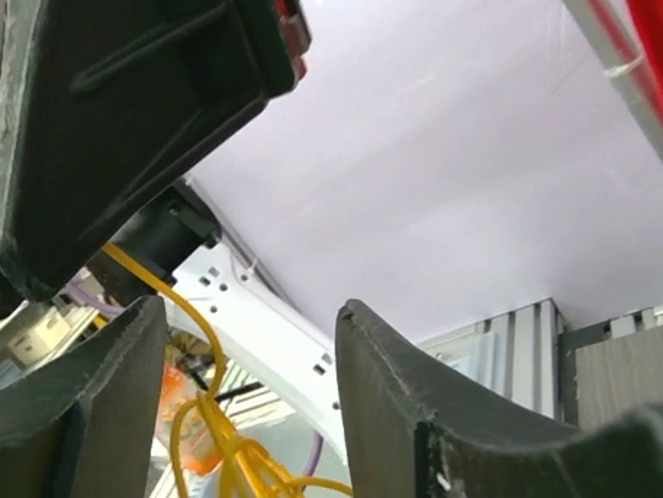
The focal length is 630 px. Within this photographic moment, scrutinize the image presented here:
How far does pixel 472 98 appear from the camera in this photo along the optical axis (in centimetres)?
62.6

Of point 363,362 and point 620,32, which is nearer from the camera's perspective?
point 363,362

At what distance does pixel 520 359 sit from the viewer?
0.675 m

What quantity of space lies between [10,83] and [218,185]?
2.262ft

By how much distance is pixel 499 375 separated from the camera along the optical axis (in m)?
0.673

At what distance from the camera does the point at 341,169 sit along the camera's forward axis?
0.711 meters

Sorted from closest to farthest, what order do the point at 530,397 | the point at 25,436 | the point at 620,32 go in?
the point at 25,436
the point at 620,32
the point at 530,397

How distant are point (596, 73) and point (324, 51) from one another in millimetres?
255

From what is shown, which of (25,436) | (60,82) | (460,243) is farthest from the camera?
(460,243)

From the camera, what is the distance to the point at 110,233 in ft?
0.351

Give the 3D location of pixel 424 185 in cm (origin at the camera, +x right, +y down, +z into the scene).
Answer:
(9.8, -6.9, 69.3)

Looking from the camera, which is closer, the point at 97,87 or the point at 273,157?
the point at 97,87

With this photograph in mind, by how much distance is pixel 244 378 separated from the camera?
104.3cm

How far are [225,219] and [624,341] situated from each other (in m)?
0.463

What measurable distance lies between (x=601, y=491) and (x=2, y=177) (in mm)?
86

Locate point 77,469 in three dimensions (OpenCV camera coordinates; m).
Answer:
(-0.031, 0.027, 0.075)

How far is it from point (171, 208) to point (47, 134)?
0.385m

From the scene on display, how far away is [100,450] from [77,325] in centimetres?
444.5

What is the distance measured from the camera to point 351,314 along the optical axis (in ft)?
0.423

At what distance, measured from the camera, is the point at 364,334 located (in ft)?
0.380

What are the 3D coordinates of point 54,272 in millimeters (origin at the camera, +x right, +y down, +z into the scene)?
(-43, 4, 93)

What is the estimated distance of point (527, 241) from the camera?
69.5 cm

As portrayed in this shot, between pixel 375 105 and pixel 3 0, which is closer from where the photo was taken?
pixel 3 0
